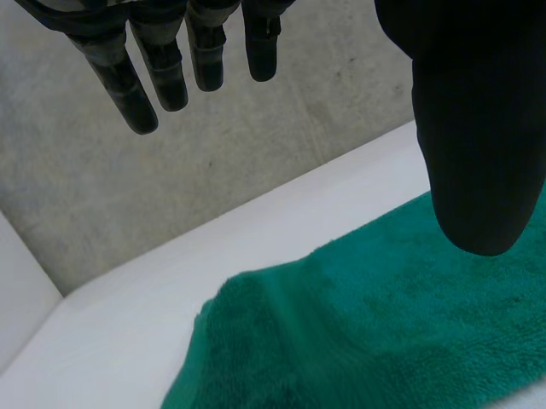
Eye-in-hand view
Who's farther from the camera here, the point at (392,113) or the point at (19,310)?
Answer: It would be the point at (392,113).
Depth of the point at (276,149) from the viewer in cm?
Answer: That's 67.4 cm.
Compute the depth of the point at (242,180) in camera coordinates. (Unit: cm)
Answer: Roughly 67.1 cm from the viewpoint.
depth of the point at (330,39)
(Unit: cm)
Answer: 65.6 cm from the camera.
